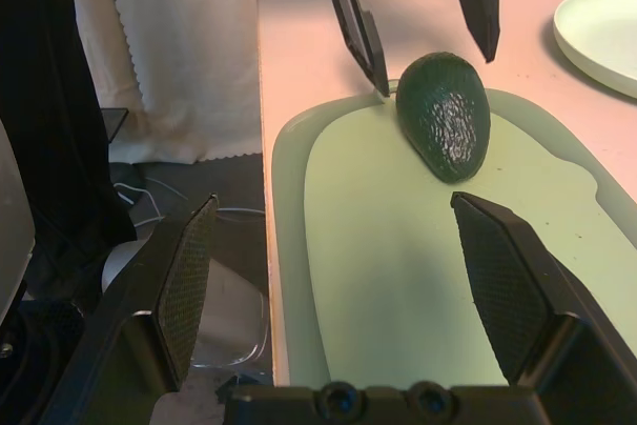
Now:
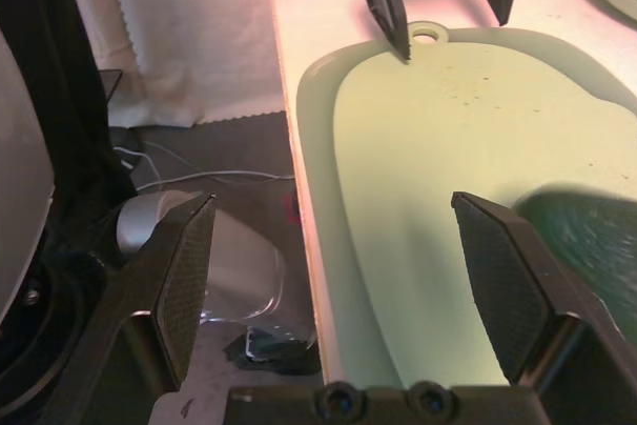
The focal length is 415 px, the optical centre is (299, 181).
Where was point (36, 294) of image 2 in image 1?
[10, 347]
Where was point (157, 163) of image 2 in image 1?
[157, 199]
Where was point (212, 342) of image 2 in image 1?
[204, 383]
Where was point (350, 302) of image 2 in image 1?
[306, 360]
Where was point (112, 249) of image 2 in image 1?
[95, 295]
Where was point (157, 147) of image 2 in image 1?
[158, 183]
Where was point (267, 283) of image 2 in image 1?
[252, 329]
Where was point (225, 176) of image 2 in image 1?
[224, 213]
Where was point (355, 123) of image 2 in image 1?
[326, 180]
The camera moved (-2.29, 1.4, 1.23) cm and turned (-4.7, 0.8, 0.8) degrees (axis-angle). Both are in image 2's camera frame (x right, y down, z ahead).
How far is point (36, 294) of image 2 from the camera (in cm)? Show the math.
In image 1: (10, 347)
Lens distortion: small
Without the rotation = (10, 347) rotated by (4.7, -0.8, -0.8) degrees = (12, 314)
Parallax in x = 12 - 36 = -24 px
Pixels from centre = 12 - 299 = -287 px
Depth = (focal length · move right - pixels from centre · move ahead) / parallax = (415 · (-2.29) - (-287) · 1.23) / (-24) = (-950.35 - (-353.01)) / (-24) = -597.34 / (-24) = 24.9 cm
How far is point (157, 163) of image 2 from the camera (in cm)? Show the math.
In image 1: (157, 199)
Lens distortion: small
Without the rotation = (157, 199) rotated by (4.7, -0.8, -0.8) degrees = (151, 167)
Parallax in x = 151 - 157 = -6 px, too small to triangulate
Depth ≈ 129.2 cm
